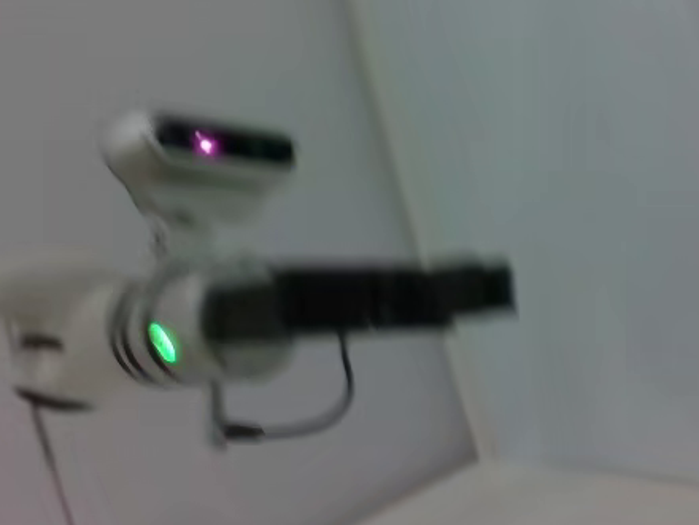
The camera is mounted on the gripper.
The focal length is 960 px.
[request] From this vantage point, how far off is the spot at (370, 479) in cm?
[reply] 96.2 centimetres
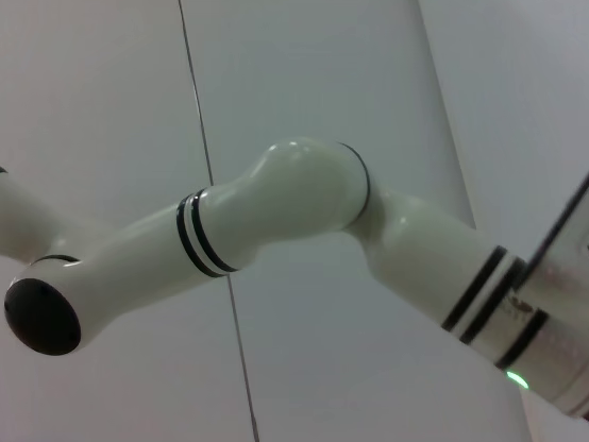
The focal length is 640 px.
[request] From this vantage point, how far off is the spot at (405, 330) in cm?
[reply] 91.5 centimetres
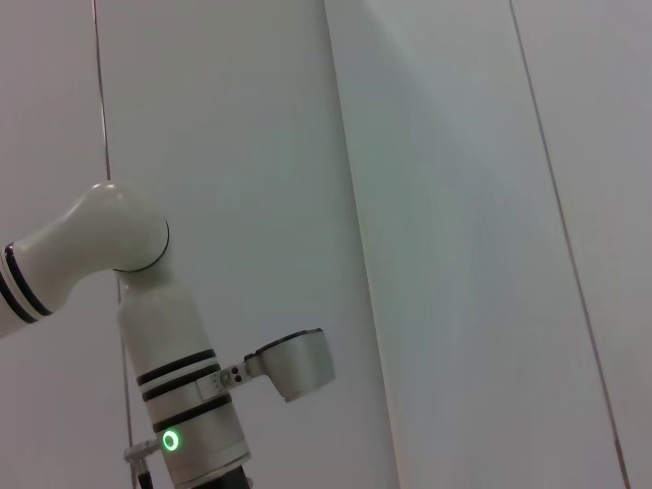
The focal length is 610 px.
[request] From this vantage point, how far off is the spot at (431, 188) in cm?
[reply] 86.0 centimetres
